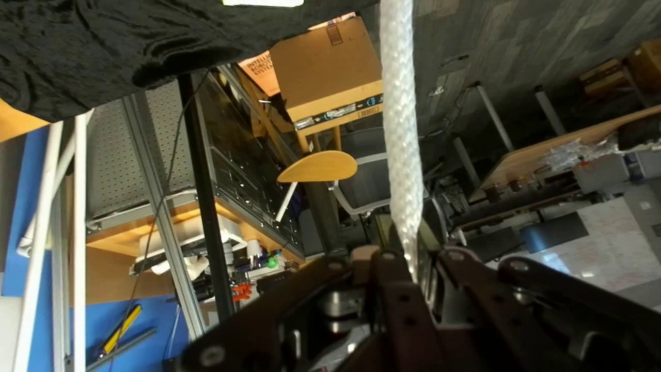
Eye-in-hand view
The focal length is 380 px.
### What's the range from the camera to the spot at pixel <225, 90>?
213.9cm

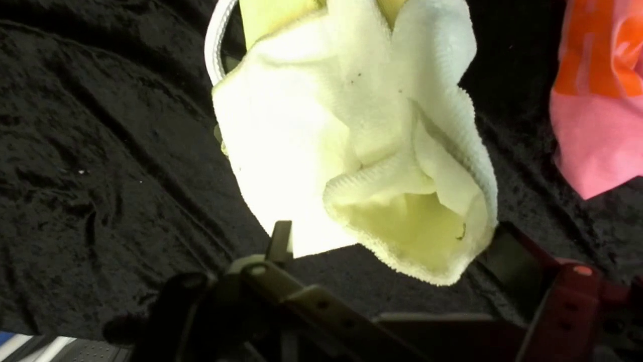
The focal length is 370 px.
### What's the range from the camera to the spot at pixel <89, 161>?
40.9cm

